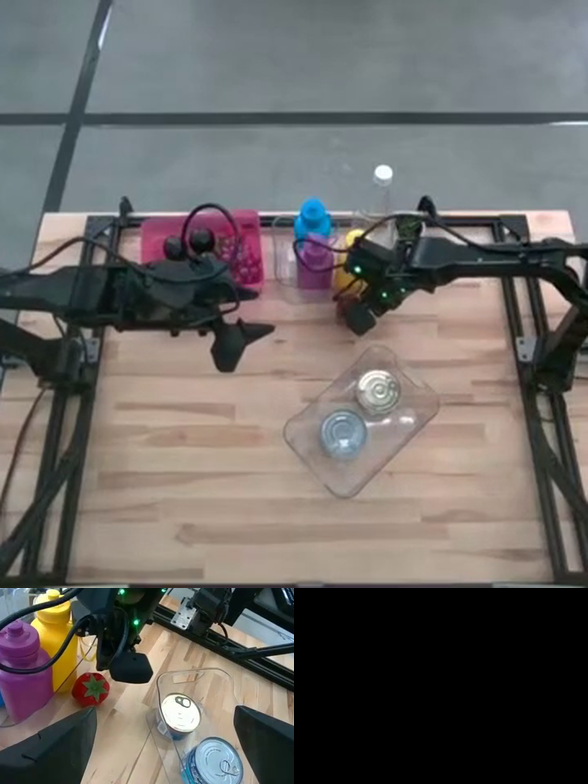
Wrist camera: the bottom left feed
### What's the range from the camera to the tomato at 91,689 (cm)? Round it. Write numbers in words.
Thirty-nine centimetres

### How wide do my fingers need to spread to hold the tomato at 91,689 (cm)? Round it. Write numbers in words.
Six centimetres

